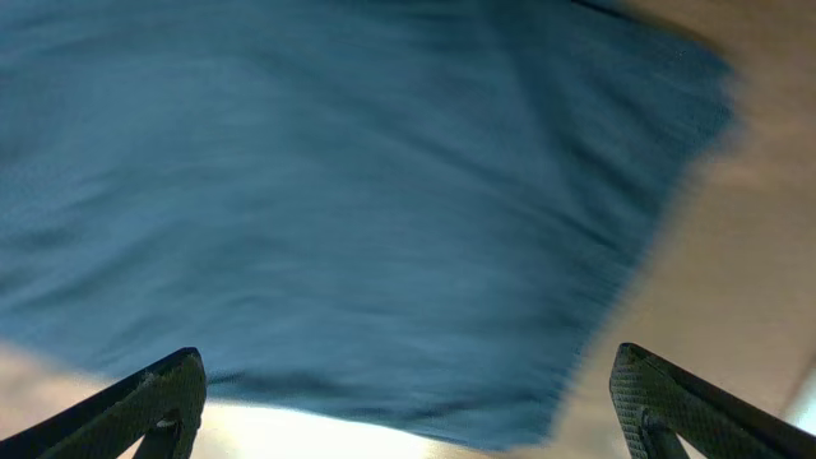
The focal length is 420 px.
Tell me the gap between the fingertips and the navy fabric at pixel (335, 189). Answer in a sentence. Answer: From the fingertips, the distance to the navy fabric at pixel (335, 189) comes to 15 centimeters.
